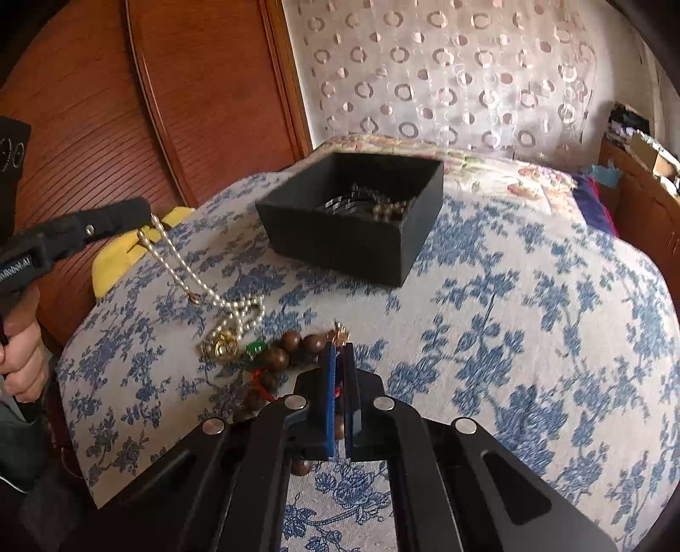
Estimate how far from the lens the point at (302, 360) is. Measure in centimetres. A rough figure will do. 15 cm
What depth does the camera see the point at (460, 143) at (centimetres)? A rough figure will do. 163 cm
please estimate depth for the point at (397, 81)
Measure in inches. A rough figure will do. 58 in
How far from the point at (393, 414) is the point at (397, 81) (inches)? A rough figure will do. 84 in
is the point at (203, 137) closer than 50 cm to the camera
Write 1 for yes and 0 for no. 0
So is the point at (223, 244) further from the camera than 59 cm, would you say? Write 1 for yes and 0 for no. 0
